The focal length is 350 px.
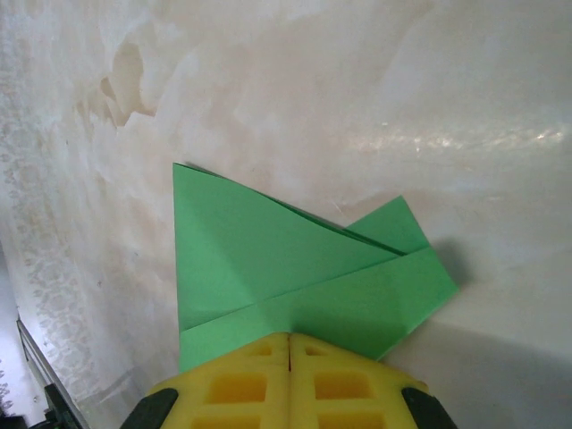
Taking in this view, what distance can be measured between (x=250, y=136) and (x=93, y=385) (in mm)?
290

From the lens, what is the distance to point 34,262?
14.01 inches

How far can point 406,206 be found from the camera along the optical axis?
0.064m

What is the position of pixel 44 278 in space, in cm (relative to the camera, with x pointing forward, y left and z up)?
(33.8, 23.5, -5.8)

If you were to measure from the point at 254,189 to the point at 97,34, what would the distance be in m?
0.104

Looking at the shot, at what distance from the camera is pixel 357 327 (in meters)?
0.077

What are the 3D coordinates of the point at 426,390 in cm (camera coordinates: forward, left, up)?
(6.4, -2.6, -3.1)

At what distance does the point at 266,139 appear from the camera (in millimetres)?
85

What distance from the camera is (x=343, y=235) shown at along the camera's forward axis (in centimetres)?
7.4

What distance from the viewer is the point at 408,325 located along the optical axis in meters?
0.068

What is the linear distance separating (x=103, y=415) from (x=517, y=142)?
339 millimetres

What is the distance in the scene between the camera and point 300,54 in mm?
73

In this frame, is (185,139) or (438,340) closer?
(438,340)

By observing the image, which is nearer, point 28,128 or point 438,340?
point 438,340

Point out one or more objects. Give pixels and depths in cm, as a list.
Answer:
- paper plane (258, 259): 9.5 cm

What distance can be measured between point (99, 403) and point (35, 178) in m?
0.187

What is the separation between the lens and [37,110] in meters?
0.226

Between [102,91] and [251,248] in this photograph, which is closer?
[251,248]
